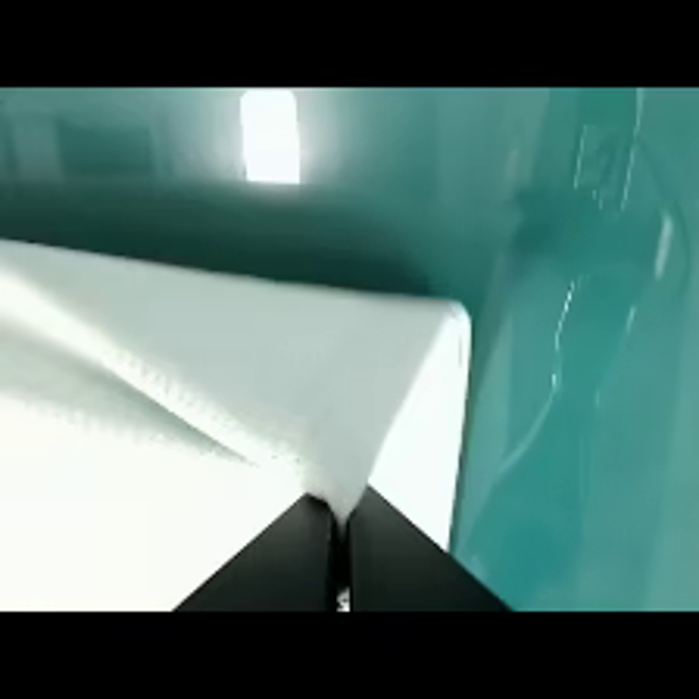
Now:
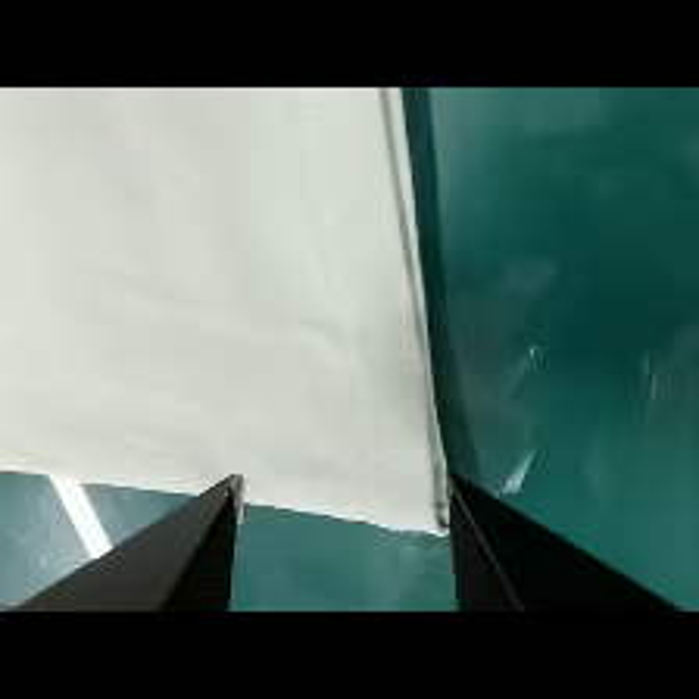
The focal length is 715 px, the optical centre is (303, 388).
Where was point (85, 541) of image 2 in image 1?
out of view
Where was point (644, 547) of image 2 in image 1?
out of view
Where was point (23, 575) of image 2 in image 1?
out of view
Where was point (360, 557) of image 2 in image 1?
out of view
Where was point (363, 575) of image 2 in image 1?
out of view
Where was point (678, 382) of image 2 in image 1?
out of view
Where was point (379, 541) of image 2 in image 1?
out of view
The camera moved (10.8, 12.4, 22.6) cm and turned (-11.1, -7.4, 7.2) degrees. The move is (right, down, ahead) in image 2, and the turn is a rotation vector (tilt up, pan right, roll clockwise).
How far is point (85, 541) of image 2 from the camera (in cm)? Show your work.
Match in image 1: out of view, so can't triangulate
Estimated depth ≈ 28.6 cm
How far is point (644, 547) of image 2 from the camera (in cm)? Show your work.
Match in image 1: out of view, so can't triangulate
Estimated depth ≈ 19.3 cm
